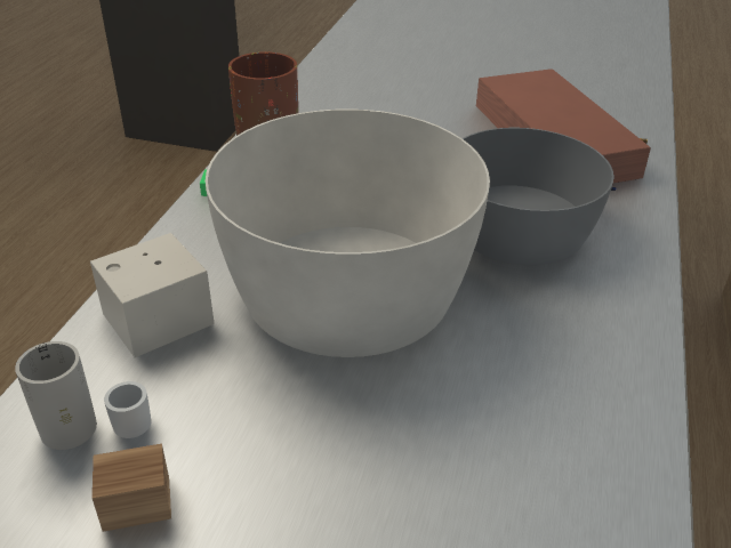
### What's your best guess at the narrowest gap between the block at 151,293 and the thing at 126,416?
roughly 5.7 cm

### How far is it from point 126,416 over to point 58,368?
roughly 6.2 cm

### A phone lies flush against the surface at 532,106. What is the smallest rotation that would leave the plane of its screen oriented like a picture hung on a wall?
roughly 90 degrees

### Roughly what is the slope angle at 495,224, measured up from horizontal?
roughly 82 degrees

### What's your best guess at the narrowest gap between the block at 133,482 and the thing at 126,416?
roughly 4.1 cm

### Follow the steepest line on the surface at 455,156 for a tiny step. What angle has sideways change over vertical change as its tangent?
roughly 4 degrees

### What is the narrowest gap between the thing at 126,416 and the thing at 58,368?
roughly 1.0 cm

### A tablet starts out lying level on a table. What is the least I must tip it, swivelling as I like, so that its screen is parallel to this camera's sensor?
roughly 53 degrees

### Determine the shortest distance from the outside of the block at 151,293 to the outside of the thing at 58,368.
roughly 6.1 cm

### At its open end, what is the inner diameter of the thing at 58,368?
roughly 3.7 cm

